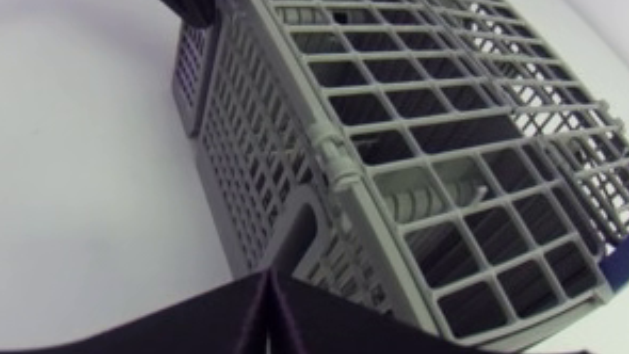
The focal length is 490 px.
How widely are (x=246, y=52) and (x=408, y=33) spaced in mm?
61

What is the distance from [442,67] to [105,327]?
0.171 meters

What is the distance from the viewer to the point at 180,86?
0.859 ft

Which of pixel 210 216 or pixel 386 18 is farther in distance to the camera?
pixel 210 216

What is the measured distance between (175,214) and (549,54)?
198mm

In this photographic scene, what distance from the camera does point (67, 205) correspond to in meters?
0.212

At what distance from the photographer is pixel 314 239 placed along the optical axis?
0.148 m

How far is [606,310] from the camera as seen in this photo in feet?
0.931

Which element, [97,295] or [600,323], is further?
[600,323]

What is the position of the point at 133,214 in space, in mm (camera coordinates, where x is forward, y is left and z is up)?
(223, 87, -19)

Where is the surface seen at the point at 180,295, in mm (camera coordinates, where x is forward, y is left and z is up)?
(206, 59, -53)

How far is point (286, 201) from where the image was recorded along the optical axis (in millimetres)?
154

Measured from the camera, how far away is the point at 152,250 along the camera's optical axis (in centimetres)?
21.4

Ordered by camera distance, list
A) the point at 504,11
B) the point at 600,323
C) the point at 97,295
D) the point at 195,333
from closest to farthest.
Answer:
the point at 195,333
the point at 97,295
the point at 504,11
the point at 600,323

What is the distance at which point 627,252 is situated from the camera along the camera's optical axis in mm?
125

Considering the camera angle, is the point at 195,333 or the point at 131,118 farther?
the point at 131,118

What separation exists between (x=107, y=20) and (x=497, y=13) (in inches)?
9.89

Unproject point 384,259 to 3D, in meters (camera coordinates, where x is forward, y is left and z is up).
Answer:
(0.107, -0.016, -0.018)

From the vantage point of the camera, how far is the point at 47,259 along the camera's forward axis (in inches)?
7.60

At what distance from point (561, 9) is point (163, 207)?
0.664m

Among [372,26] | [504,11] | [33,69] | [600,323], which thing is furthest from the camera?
[600,323]

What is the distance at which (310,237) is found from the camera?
0.150 meters

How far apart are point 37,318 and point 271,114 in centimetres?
13.2
